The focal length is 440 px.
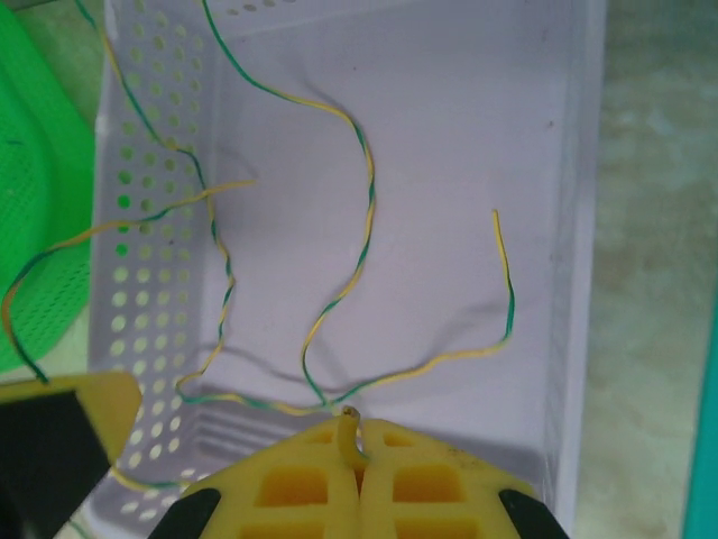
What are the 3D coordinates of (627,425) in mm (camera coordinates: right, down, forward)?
(134, 75, 217)

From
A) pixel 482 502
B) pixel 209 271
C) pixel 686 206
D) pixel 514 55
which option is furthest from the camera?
pixel 209 271

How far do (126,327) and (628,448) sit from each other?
0.937 ft

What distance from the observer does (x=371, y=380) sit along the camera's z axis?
269mm

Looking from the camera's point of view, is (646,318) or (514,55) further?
(514,55)

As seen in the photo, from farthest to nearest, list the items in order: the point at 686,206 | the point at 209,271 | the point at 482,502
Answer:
1. the point at 209,271
2. the point at 686,206
3. the point at 482,502

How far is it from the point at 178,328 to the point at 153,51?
0.585ft

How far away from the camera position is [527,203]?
0.235m

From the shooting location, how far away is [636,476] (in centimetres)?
21.5

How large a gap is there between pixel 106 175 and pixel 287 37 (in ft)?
0.487

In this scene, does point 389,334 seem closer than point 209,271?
Yes

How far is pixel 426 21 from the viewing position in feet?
0.849

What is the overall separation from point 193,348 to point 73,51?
0.299 metres

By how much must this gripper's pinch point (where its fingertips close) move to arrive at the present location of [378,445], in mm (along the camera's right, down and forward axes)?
(3, -5, -16)

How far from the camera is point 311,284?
0.286 metres

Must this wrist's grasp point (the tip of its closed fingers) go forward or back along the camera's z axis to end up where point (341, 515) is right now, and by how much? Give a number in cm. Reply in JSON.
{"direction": "back", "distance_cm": 3.5}

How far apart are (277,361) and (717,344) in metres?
0.236

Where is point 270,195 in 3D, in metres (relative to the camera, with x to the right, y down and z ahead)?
(-0.060, -0.053, 0.299)

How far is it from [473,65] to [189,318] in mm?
245

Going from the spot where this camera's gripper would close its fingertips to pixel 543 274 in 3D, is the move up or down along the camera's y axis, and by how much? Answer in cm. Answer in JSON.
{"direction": "up", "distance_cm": 3.5}

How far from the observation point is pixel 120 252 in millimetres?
262

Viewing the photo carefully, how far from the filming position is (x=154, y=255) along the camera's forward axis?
0.283 metres

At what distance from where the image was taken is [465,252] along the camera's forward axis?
0.813 feet

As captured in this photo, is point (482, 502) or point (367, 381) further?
point (367, 381)

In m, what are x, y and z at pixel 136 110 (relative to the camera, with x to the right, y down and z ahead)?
(-0.135, -0.099, 0.265)

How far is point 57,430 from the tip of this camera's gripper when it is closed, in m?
0.134

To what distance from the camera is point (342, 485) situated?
0.065 meters
